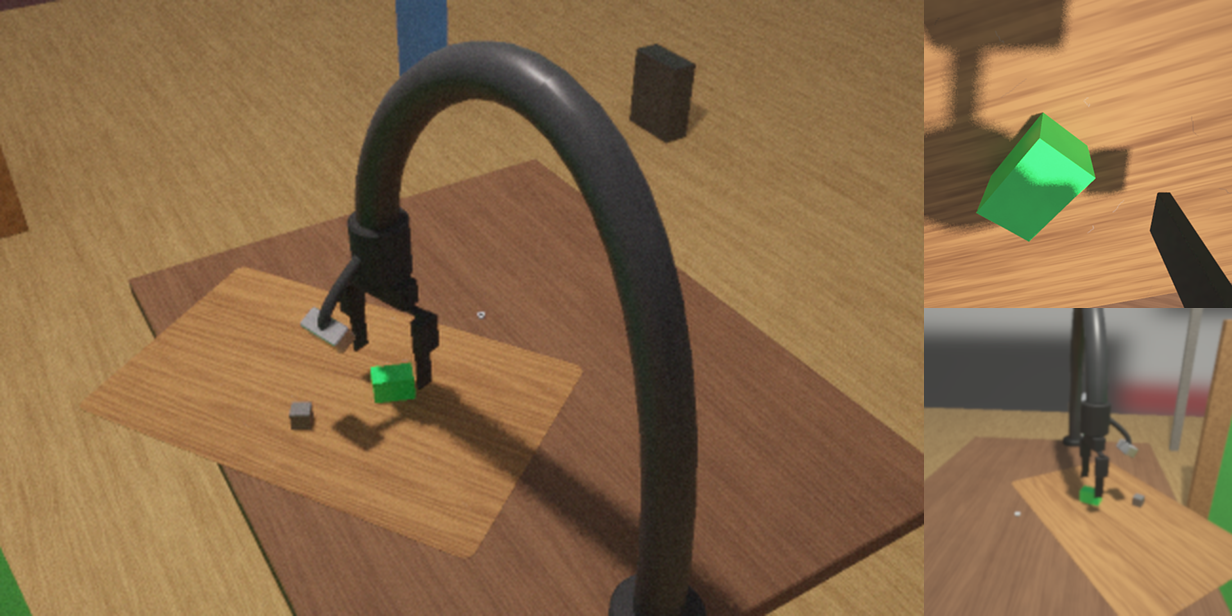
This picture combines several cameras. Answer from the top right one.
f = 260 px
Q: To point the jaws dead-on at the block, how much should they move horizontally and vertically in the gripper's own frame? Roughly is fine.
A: 0 cm to the right / 1 cm up.
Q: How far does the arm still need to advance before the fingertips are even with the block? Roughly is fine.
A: 1 cm.
